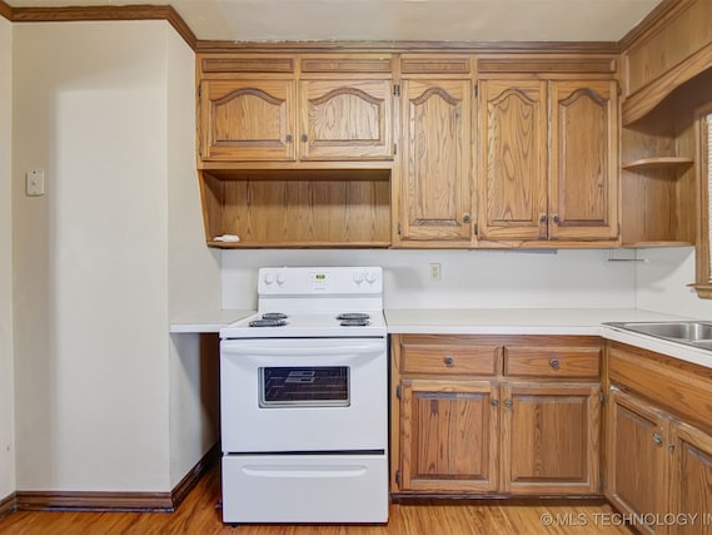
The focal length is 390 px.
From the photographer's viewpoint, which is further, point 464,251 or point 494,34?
point 464,251

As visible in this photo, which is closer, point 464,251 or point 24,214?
point 24,214

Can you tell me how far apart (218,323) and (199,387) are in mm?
550

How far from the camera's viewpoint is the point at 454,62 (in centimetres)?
205

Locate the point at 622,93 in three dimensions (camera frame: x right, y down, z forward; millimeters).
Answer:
(1390, -906, 2006)

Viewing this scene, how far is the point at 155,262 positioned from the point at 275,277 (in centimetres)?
66

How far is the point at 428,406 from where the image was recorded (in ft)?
5.91

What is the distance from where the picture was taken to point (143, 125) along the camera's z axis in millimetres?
1803

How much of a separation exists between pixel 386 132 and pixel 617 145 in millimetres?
1218

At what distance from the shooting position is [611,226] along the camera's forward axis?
2037 millimetres

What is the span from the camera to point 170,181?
72.0 inches

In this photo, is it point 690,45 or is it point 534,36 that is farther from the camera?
point 534,36

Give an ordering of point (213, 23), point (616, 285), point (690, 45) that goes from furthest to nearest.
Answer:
point (616, 285) → point (213, 23) → point (690, 45)

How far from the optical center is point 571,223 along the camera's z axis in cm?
204

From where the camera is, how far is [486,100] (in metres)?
2.04

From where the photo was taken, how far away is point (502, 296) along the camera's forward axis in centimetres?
237

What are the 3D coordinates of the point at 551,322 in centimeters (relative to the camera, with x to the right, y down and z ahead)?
(92, 26, 182)

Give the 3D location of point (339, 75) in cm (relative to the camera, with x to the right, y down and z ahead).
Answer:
(-8, -100, 206)

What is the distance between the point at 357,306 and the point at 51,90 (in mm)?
1773

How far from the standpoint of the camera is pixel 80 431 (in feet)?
6.04

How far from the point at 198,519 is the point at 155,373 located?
2.23 ft

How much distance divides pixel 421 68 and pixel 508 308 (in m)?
1.44

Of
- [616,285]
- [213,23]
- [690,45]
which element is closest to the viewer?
[690,45]
